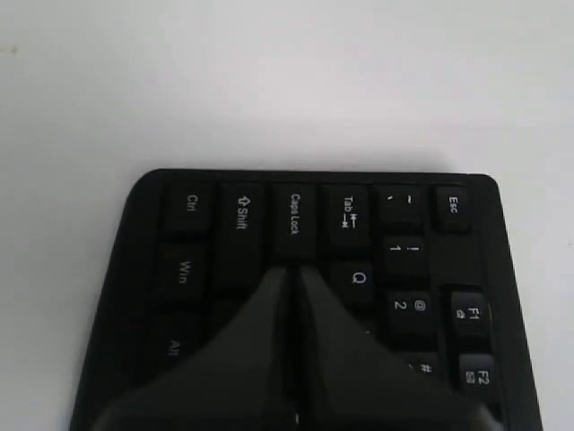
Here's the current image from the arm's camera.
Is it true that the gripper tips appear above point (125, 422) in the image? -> yes
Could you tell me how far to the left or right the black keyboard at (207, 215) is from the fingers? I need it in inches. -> left: 1.1
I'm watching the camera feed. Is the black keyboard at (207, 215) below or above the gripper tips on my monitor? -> above
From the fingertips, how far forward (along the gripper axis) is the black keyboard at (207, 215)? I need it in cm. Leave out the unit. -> 4.4
